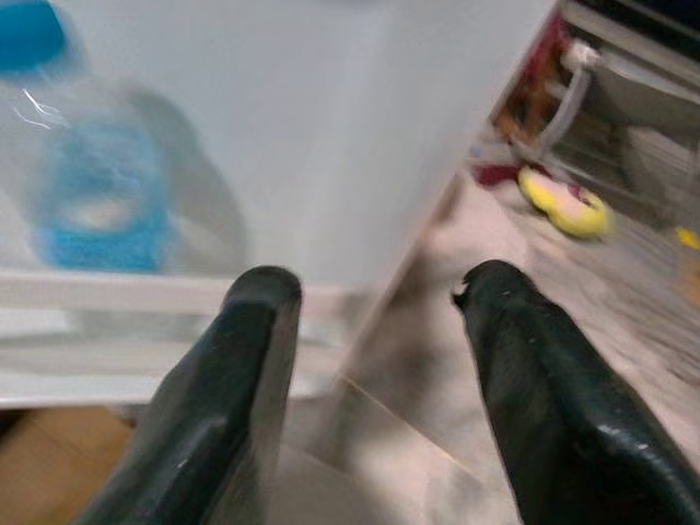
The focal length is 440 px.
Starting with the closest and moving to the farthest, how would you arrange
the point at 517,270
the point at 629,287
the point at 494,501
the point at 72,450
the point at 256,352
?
the point at 256,352
the point at 517,270
the point at 72,450
the point at 494,501
the point at 629,287

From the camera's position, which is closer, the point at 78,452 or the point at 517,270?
the point at 517,270

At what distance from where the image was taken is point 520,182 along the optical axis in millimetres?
1103

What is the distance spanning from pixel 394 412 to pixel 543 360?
0.620 metres

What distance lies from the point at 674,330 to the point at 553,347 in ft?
3.660

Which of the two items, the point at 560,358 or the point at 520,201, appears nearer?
the point at 560,358

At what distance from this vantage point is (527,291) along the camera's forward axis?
8.0cm

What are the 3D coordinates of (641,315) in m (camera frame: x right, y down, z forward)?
(0.630, 0.121, 0.943)

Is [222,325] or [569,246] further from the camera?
[569,246]

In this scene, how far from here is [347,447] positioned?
592 mm

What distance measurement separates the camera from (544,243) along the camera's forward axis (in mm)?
1000

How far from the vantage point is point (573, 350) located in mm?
65

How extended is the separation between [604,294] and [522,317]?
102.1cm

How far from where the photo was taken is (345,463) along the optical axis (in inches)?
22.79

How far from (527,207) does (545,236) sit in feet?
0.314

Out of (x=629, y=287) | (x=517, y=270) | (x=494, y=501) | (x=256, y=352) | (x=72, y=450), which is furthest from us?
(x=629, y=287)

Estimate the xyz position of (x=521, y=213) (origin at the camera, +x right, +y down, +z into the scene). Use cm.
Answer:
(40.9, -11.0, 104.7)

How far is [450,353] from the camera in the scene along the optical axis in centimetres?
74.2

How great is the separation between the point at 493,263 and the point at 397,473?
0.579m

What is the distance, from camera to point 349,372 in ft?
2.169

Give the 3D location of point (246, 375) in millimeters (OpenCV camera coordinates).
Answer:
(-14, 16, 60)

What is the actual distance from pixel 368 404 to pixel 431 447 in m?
0.111

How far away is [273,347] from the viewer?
70 millimetres
